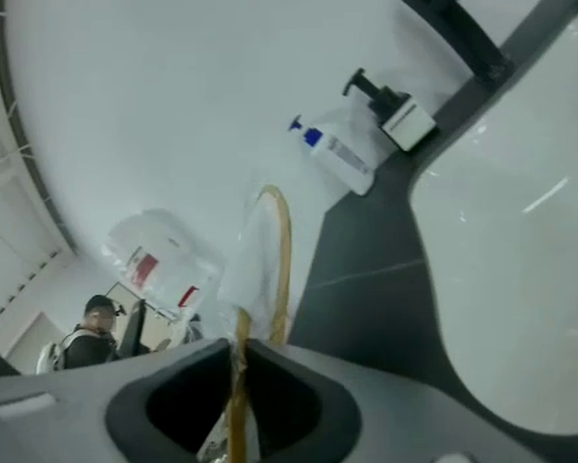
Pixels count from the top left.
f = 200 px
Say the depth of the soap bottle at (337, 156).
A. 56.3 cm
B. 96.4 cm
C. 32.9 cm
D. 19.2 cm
C
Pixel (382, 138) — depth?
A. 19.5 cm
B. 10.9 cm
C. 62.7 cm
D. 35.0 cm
D
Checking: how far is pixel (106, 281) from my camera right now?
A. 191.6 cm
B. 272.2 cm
A
